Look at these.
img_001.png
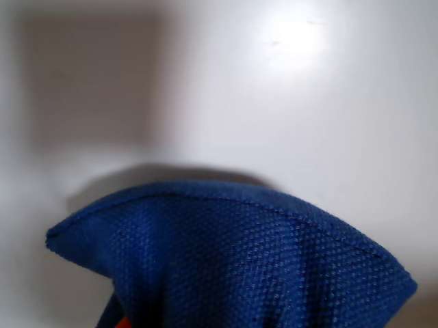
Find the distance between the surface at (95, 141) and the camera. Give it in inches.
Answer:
Around 4.2 in.
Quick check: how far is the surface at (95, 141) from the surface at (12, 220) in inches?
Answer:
Around 2.4 in.
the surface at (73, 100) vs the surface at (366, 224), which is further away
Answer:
The surface at (366, 224).
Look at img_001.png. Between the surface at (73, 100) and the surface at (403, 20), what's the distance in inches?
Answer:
Around 5.7 in.
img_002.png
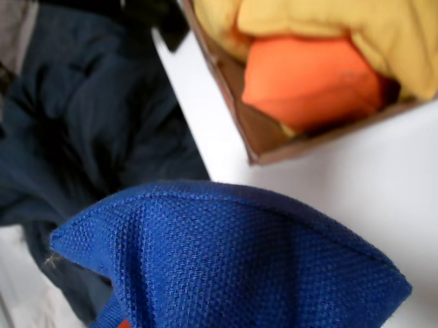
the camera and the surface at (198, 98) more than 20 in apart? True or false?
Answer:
False.
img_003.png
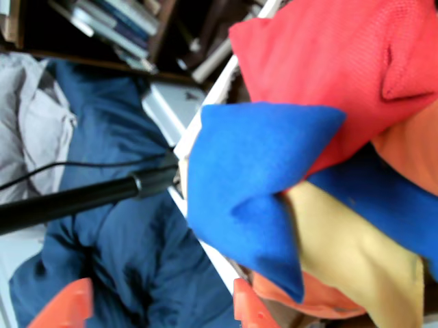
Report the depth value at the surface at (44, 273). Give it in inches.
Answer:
Around 18.4 in.
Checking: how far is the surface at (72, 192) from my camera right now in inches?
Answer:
Around 8.3 in.
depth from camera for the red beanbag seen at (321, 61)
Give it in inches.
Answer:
Around 3.6 in.
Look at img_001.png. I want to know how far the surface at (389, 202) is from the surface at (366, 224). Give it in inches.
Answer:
Around 0.7 in.
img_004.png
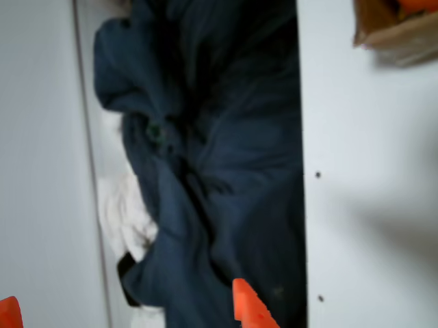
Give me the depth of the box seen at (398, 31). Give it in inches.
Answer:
Around 5.4 in.
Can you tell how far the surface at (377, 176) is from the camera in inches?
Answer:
Around 10.0 in.
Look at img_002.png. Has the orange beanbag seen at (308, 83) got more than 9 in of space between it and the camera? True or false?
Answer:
False.
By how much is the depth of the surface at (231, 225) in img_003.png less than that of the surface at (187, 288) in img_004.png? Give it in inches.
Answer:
18.2 in.
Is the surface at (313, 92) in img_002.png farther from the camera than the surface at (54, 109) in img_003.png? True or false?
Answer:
False.
